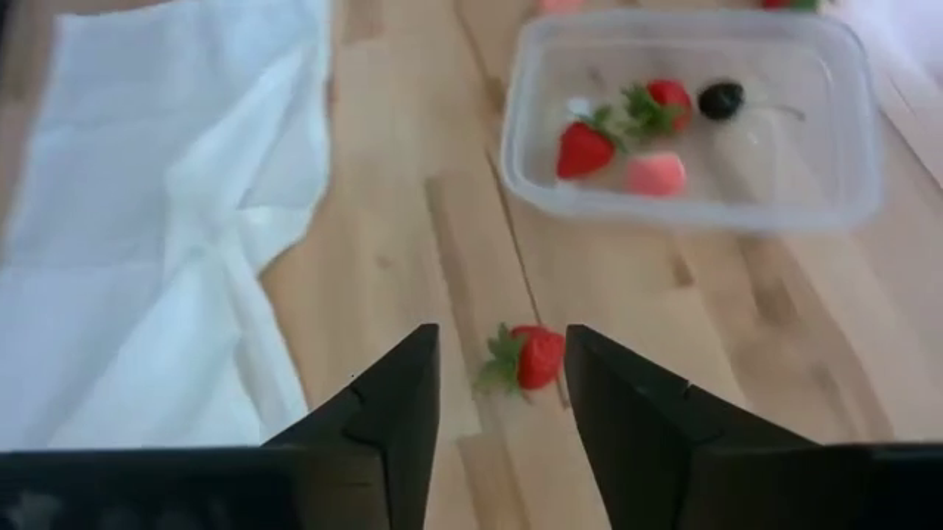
Which way, up or down in the image, would the dark berry have to slide to end up at the strawberry at pixel 532,355?
A) up
B) down
Answer:
B
If the strawberry at pixel 532,355 were picked up and set down at the dark berry, which way would it have moved across the image: left or right?
A) left
B) right
Answer:
B
